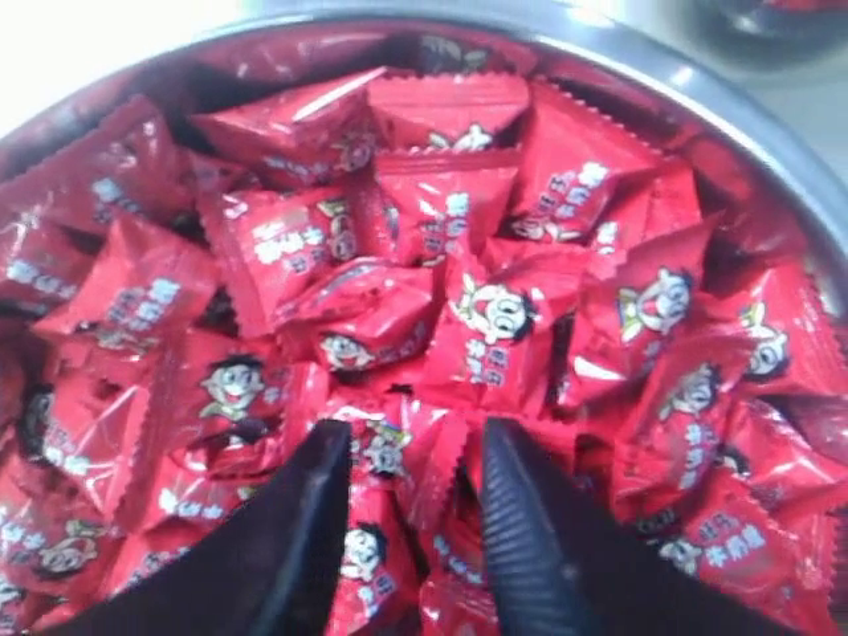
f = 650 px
**Determine the length of the red candy @ x=440, y=111.
(A) 0.029 meters
(B) 0.016 meters
(C) 0.010 meters**
(A)

**For a two-finger grasp, how wide is the red candy @ x=440, y=111?**
0.013 meters.

**Estimate the camera's range to the red candy @ x=440, y=111.
(A) 0.123 meters
(B) 0.042 meters
(C) 0.060 meters
(D) 0.086 meters**
(A)

